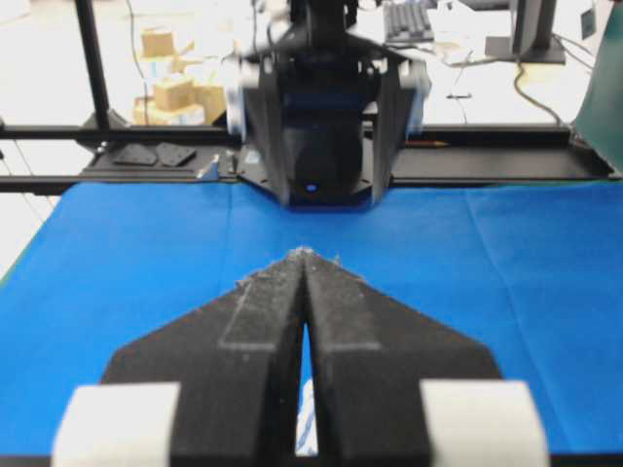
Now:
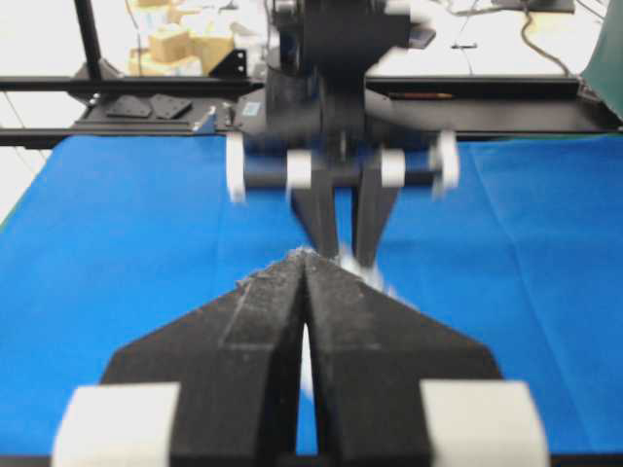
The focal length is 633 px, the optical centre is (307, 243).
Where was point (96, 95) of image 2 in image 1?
[104, 144]
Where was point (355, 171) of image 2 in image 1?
moved
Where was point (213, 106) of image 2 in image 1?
[217, 154]
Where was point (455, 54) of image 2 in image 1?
[449, 104]
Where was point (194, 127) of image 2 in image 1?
[198, 175]
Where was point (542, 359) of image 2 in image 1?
[537, 400]
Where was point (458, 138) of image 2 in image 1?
[454, 185]
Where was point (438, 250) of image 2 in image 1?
[435, 293]
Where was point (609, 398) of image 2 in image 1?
[603, 438]
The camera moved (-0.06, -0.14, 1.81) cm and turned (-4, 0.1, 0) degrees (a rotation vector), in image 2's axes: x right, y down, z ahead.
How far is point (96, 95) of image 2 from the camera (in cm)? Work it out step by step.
Match in image 1: (104, 144)
Lens distortion: small
Without the rotation = (104, 144) rotated by (4, -0.1, 0) degrees = (100, 98)
Shift in x = 100 - 96 = 4 px, too small to triangulate
Depth by eye ≈ 88.0 cm
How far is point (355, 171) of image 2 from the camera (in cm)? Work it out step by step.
Match in image 1: it moved, so can't triangulate
Depth by eye ≈ 34.4 cm
